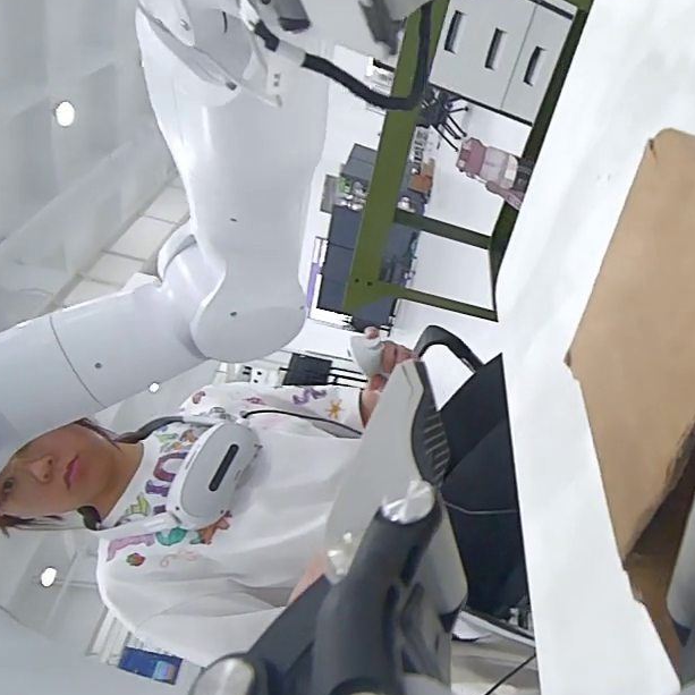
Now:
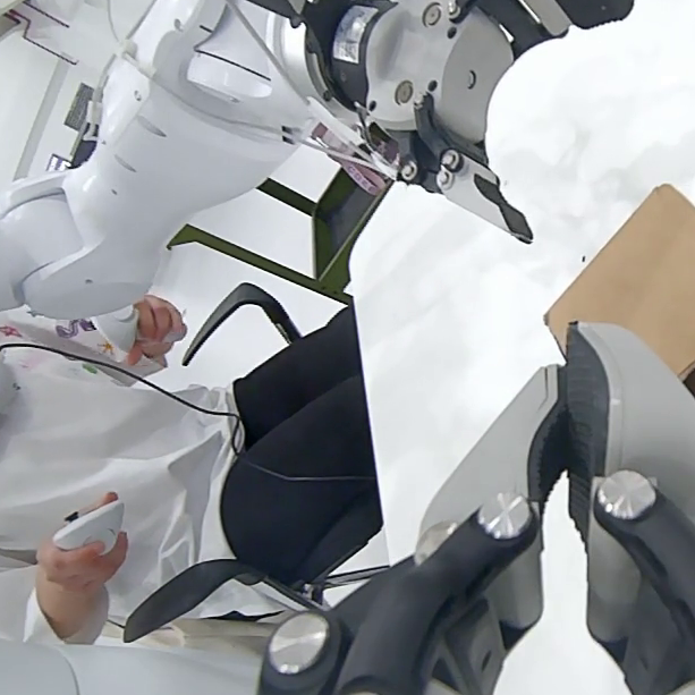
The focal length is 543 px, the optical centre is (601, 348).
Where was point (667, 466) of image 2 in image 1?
moved
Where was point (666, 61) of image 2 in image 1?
out of view
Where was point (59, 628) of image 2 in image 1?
hidden
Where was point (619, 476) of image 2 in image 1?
moved
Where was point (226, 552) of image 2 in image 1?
hidden
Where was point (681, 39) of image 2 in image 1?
out of view
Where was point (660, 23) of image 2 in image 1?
out of view
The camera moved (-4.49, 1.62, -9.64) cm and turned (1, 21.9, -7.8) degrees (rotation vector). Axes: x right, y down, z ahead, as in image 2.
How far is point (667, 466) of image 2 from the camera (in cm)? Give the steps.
Same point in image 1: it moved, so can't triangulate
Depth ≈ 9.3 cm
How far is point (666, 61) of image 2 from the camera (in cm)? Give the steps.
Same point in image 1: out of view, so can't triangulate
Depth ≈ 37.4 cm
